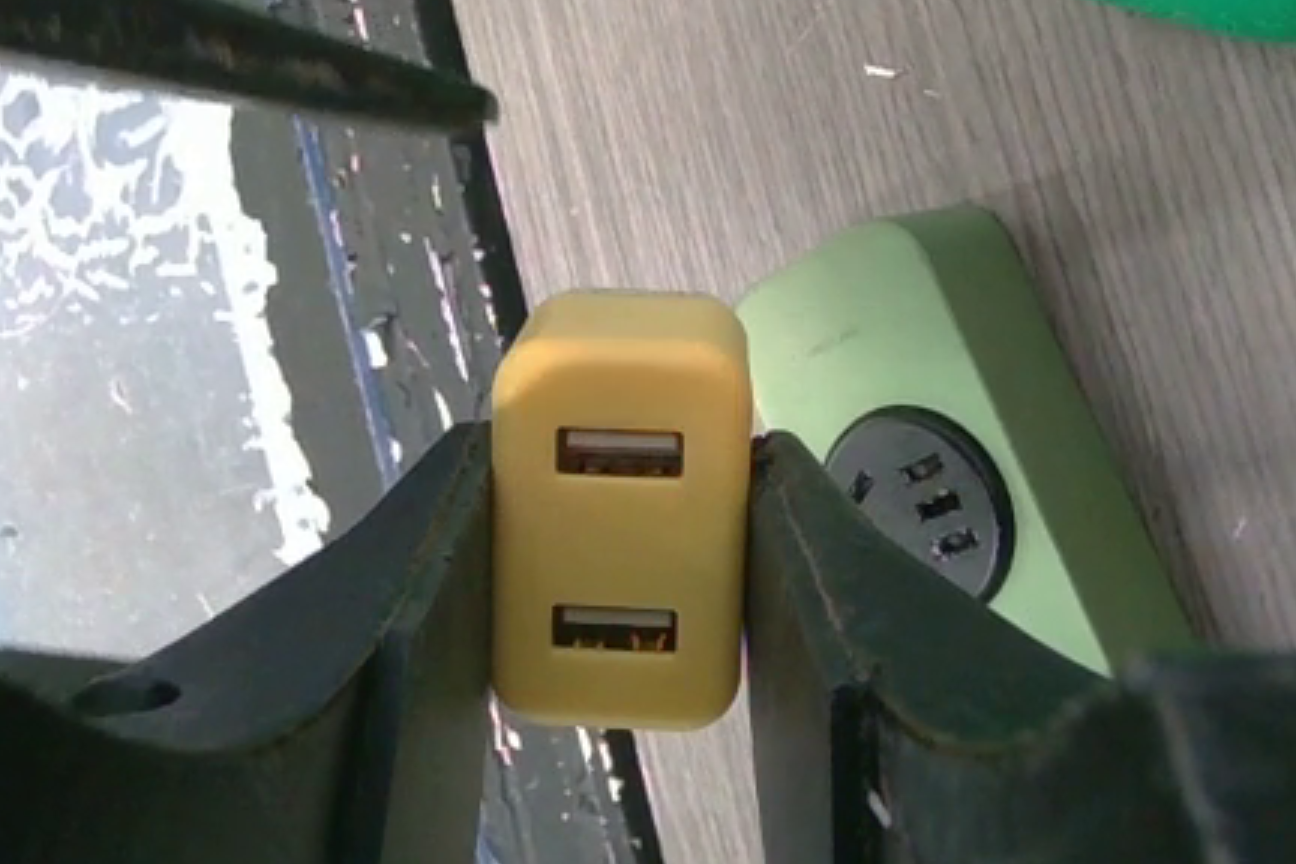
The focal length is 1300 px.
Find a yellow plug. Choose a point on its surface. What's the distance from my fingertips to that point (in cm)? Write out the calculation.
Where the fingertips would meet: at (617, 455), depth: about 14.9 cm
Yellow plug: at (619, 388), depth: about 12.4 cm
Forward = object depth - fingertip depth = 12.4 - 14.9 = -2.5 cm
Right of the fingertips: about 0.1 cm
Down from the fingertips: about -0.9 cm
Distance = sqrt(forward^2 + right^2 + down^2) = sqrt((-2.5)^2 + 0.1^2 + (-0.9)^2) = 2.7 cm
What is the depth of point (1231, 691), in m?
0.034
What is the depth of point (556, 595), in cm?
12.8
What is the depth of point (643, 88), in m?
0.287
